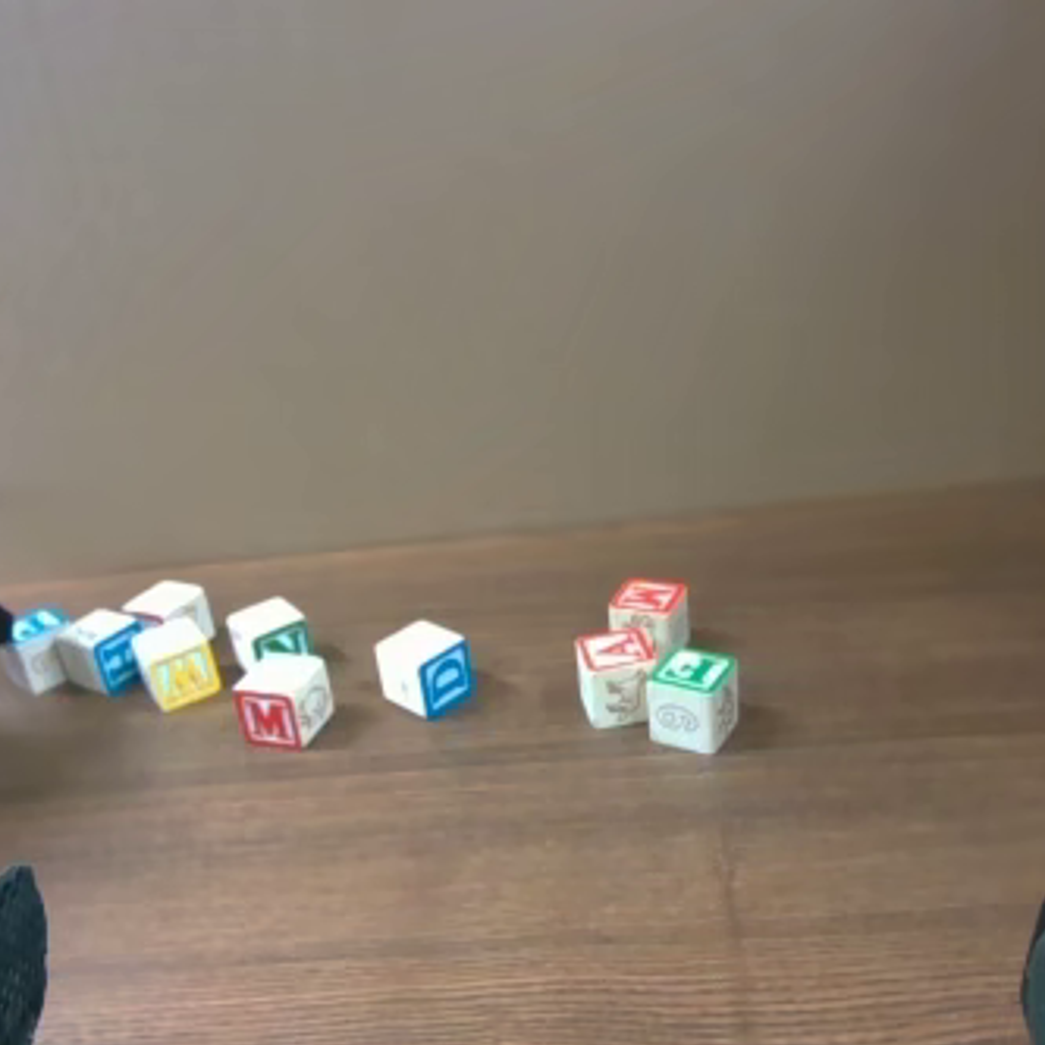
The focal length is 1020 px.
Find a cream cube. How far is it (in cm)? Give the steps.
Location: (425, 654)
Edge pixels: (425, 622), (425, 717)
Size in the image = 717 - 622 = 95 px
Physical size ~ 4.3 cm
Distance from the camera = focal length * physical size / size in the image = 1020 * 4.3 / 95 = 46.2 cm
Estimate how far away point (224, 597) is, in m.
0.599
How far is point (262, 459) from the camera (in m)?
0.622
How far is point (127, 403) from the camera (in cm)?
60.4
